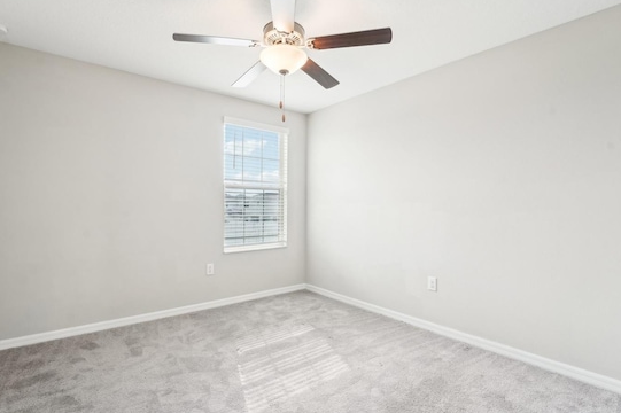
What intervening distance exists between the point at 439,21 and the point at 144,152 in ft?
9.31

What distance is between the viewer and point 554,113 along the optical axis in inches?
94.3

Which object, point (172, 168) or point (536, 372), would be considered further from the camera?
point (172, 168)

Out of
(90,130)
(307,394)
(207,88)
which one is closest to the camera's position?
(307,394)

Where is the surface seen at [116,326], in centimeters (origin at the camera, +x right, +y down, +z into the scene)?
(-184, 114, 310)

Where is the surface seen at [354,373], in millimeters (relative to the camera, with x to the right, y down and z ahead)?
(301, 1166, 2331)

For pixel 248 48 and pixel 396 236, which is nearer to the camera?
pixel 248 48

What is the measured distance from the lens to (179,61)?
2.90 metres

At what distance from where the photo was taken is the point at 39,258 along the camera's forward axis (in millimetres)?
2745

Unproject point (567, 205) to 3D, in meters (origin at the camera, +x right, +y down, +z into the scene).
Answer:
(1.79, 0.00, 2.34)

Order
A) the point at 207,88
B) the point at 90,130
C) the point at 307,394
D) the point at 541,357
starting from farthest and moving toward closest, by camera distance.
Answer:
1. the point at 207,88
2. the point at 90,130
3. the point at 541,357
4. the point at 307,394

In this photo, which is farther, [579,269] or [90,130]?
[90,130]

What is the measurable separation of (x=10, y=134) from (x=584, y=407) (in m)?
4.44

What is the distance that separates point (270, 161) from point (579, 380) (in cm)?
353

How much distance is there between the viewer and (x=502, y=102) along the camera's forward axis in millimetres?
2670

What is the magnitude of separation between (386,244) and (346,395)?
179cm

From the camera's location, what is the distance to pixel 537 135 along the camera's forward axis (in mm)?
2481

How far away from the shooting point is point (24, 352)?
2.54 m

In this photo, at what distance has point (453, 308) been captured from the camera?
2.98m

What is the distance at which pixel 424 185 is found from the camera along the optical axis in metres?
3.23

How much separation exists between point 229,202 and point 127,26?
2.04 m

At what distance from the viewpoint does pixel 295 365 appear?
8.04ft

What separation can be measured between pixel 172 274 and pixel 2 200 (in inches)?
60.8
